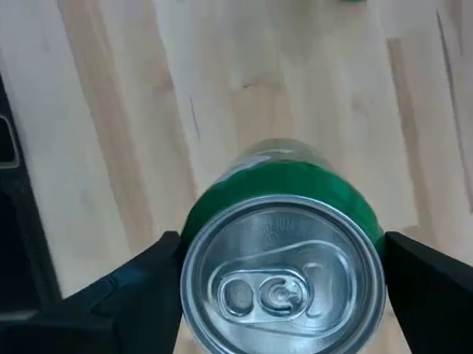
Distance from the claw tips to the can is estimated at 20 mm.
